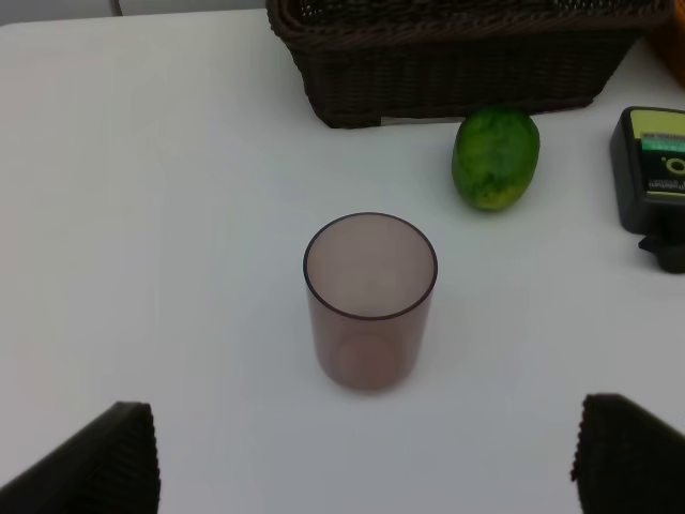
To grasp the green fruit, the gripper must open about 59 mm.
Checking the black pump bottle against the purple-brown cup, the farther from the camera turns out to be the black pump bottle.
